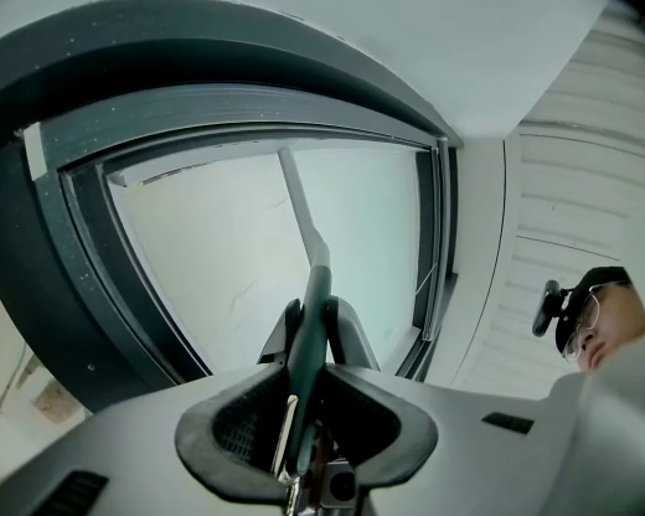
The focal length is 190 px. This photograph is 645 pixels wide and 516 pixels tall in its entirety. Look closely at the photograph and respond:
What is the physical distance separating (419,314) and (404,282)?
0.252m

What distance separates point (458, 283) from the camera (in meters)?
1.338

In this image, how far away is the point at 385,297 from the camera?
1.931 ft

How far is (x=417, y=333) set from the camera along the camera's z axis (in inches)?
33.35

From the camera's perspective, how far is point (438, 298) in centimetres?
71.0

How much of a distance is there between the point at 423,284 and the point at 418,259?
11.0cm

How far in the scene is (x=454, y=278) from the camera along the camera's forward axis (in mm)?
1356

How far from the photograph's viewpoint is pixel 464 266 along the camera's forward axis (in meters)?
1.268

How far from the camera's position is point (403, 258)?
645mm

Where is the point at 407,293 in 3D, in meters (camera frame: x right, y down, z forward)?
(0.352, 0.141, 0.736)

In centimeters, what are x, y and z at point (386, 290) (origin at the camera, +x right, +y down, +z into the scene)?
(20.6, 10.3, 58.5)

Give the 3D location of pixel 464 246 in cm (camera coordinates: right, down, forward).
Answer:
(104.4, -10.2, 122.5)

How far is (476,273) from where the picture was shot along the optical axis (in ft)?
4.007

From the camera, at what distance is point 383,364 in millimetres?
721
